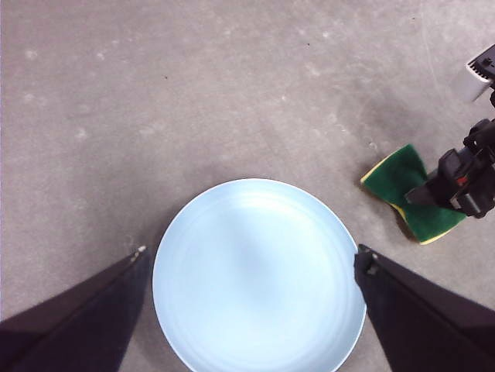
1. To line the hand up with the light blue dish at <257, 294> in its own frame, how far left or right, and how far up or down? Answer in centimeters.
0.4 cm right; 14.6 cm down
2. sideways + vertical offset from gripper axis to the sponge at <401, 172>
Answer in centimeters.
17.3 cm right; 5.8 cm down
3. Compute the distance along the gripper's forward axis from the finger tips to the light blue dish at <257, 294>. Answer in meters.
0.169 m
